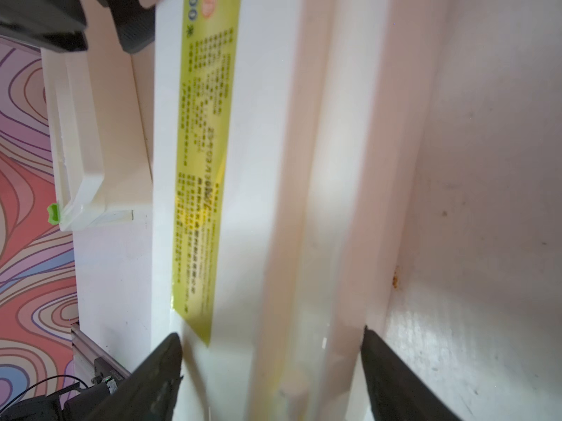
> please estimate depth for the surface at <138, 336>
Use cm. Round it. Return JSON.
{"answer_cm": 34}
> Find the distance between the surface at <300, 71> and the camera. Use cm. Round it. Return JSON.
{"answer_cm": 6}
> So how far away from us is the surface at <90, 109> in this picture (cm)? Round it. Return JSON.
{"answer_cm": 19}
